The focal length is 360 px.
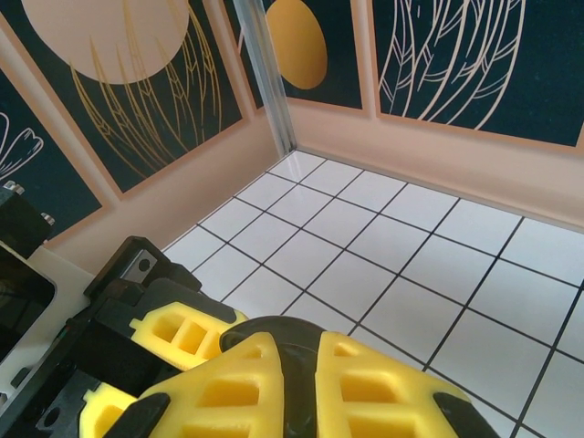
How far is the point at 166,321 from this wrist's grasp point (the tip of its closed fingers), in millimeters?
65

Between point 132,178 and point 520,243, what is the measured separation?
668mm

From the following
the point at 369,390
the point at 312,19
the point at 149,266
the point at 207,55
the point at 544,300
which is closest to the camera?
the point at 369,390

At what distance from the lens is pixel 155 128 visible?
27.03 inches

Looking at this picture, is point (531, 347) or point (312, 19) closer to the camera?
point (531, 347)

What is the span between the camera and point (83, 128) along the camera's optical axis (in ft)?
1.970

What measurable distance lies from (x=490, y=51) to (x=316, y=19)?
31.1 centimetres

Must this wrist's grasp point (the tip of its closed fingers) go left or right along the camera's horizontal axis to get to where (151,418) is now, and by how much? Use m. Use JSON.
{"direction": "left", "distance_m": 0.025}

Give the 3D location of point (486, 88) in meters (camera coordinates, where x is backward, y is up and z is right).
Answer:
(-0.515, 0.193, 0.281)

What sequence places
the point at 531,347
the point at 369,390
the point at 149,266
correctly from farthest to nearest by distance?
the point at 531,347, the point at 149,266, the point at 369,390

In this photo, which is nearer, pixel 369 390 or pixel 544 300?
pixel 369 390

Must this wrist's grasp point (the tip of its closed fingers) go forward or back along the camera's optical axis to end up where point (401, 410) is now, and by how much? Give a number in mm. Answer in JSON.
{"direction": "back", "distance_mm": 34}

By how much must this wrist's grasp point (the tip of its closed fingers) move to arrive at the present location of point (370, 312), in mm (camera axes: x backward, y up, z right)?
(-403, -89, 106)

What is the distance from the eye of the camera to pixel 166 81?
67.2 centimetres

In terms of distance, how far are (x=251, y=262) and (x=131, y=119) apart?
0.339 meters

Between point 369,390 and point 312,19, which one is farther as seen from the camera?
point 312,19

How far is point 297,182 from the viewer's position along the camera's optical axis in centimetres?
77.0

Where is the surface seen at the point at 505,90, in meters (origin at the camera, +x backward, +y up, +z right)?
(-0.498, 0.184, 0.299)

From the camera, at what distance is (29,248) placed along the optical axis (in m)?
0.122

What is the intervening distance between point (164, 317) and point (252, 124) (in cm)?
75.7

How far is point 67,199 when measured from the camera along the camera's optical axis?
2.028ft

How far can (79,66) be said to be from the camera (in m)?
0.568

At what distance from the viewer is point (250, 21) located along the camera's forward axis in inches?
28.71

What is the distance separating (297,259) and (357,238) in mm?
106

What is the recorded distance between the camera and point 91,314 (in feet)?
0.466

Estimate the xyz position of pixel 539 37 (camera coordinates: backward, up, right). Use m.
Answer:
(-0.436, 0.226, 0.303)

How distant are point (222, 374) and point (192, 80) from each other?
2.393ft
